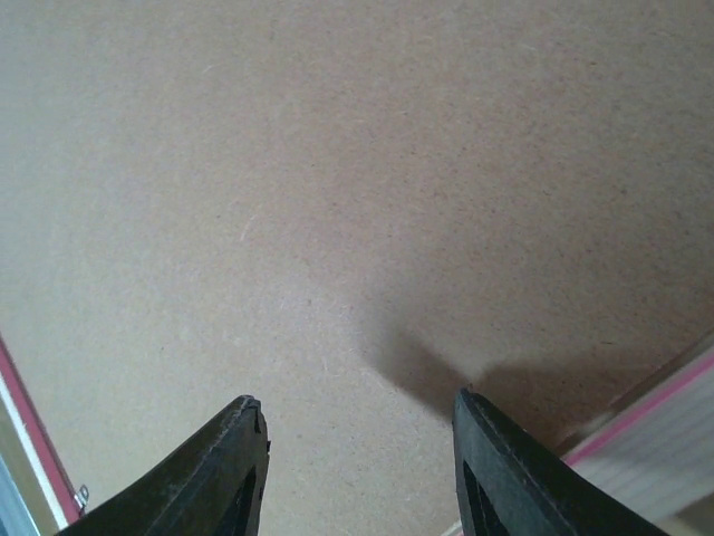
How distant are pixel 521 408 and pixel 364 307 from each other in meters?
0.048

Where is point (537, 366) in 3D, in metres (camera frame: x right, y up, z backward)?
(0.040, -0.022, -0.098)

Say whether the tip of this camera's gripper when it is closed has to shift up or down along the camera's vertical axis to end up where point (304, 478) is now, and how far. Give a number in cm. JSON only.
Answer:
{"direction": "down", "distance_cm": 3.7}

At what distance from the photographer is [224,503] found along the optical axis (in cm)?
7.5

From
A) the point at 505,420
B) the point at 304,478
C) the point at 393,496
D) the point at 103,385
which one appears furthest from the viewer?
the point at 103,385

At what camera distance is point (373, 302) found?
12.1 cm

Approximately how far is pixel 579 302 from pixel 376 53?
78mm

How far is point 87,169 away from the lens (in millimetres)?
207

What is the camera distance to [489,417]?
3.15 inches

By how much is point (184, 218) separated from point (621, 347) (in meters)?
0.148

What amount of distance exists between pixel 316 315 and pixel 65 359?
19.2 cm

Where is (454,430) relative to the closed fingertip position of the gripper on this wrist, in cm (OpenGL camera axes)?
(2.3, -0.7, -1.2)

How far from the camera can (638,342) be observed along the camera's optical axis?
0.282 feet

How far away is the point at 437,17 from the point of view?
0.102 metres

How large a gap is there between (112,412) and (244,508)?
0.170 meters

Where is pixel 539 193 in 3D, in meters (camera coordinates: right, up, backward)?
(0.039, 0.016, -0.093)

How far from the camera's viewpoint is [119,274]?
0.655 ft

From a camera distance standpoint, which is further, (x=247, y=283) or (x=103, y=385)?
(x=103, y=385)

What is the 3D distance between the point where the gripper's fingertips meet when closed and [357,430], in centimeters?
3.7

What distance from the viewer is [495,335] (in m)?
0.102

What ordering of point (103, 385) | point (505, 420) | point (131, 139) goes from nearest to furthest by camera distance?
1. point (505, 420)
2. point (131, 139)
3. point (103, 385)

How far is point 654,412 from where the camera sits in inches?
3.35

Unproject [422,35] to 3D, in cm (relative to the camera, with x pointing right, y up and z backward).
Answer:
(1.5, 5.7, -10.5)

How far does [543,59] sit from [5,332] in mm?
359

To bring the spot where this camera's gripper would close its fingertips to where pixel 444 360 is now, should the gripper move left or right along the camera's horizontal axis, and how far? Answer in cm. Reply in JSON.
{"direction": "right", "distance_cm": 2.1}

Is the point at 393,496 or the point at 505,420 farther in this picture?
the point at 393,496
